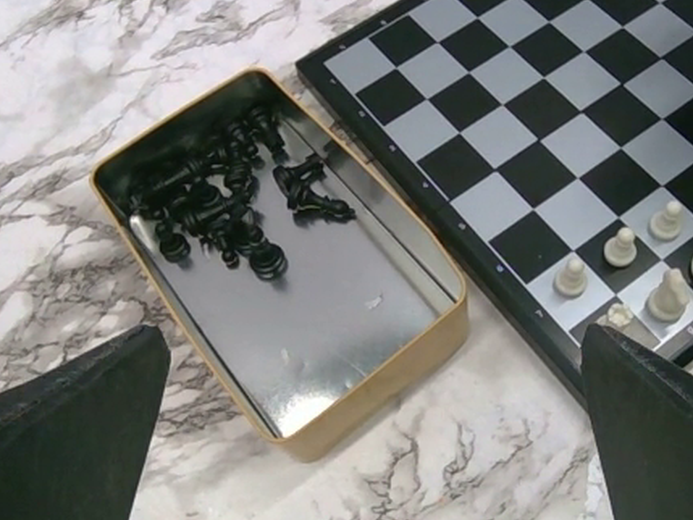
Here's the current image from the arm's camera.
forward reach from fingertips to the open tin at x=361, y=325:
12.7 cm.
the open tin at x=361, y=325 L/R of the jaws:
Left.
